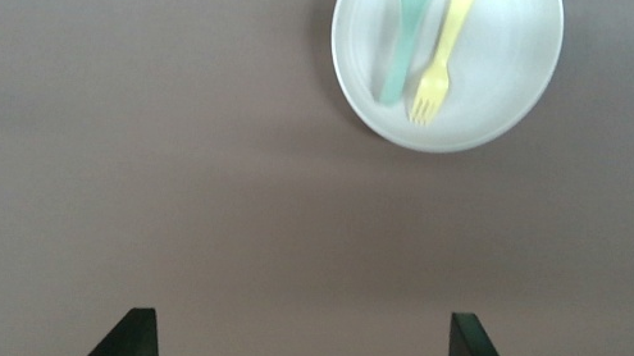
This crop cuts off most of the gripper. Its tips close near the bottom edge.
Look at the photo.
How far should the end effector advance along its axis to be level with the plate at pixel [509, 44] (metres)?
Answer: about 0.296 m
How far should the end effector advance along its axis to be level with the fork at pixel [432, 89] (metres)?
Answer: about 0.290 m
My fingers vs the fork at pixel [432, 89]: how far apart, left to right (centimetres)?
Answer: 9.6 cm to the right
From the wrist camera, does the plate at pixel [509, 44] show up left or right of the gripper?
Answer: right
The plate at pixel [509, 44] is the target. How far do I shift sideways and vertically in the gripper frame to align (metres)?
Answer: 0.166 m to the right; 0.135 m up
